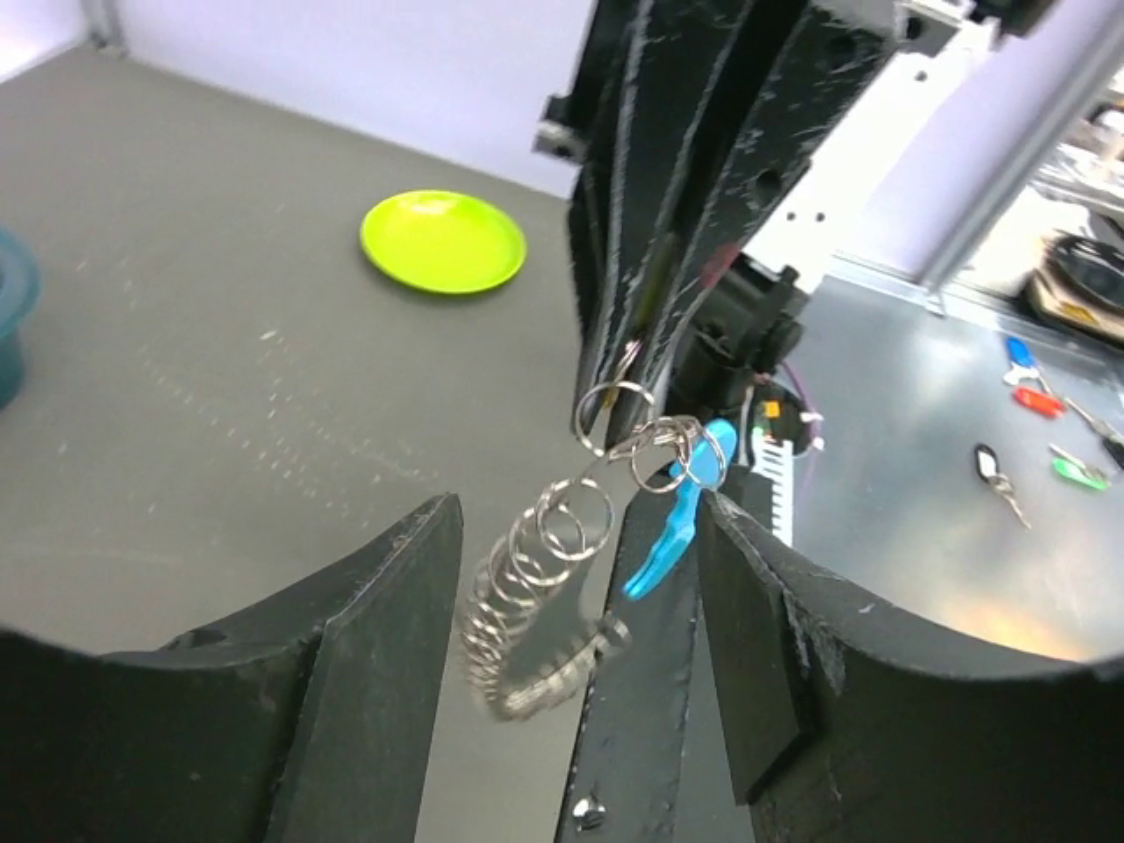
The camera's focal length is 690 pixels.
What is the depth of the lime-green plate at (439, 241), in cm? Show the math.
Real size ≈ 15.3 cm
Opposite edges: (362, 226), (524, 258)
Size in pixels = sqrt((524 - 362)^2 + (258 - 226)^2) = 165 px
Distance from the camera = focal length * real size / size in pixels = 690 * 15.3 / 165 = 64.0 cm
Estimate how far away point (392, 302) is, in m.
0.599
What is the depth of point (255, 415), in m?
0.495
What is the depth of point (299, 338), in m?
0.550
